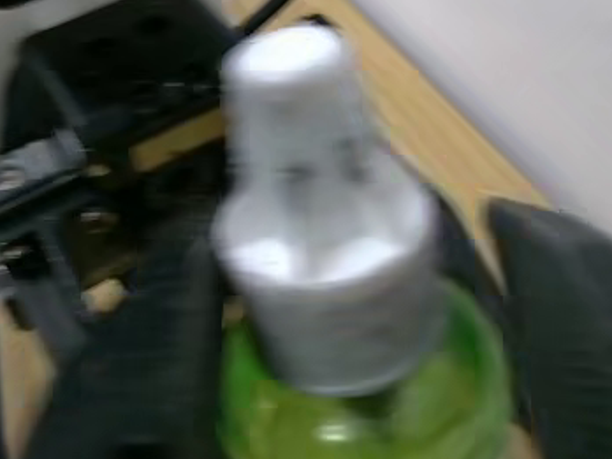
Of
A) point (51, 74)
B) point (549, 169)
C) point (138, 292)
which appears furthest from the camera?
point (549, 169)

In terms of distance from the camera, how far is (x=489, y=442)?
0.326 ft

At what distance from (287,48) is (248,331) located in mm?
40

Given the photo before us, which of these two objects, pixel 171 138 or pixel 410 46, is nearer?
pixel 171 138

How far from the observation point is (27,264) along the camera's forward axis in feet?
0.408

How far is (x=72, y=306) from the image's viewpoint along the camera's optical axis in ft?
0.399

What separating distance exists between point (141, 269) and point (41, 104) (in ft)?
0.218

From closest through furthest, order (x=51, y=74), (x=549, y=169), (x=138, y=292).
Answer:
(x=138, y=292) → (x=51, y=74) → (x=549, y=169)

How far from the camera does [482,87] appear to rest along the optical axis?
0.456 meters

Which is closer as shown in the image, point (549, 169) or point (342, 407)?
point (342, 407)

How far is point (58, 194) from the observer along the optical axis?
0.399 ft

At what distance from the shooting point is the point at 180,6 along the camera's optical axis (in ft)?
0.413

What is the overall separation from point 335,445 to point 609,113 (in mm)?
306

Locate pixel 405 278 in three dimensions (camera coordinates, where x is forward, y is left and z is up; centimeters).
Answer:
(8.1, -1.1, -0.6)

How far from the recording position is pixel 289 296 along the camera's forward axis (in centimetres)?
8.0

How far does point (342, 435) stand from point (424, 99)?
1.208 feet

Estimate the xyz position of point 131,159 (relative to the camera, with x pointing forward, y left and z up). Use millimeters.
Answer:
(119, 30, 12)

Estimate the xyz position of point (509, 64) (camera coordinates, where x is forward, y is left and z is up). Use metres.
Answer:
(0.420, -0.126, 0.102)

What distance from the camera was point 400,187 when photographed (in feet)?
0.270

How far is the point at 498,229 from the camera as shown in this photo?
9.1 cm

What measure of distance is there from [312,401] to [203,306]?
1.10 inches

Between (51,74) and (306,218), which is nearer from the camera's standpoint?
(306,218)

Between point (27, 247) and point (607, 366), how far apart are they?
96mm
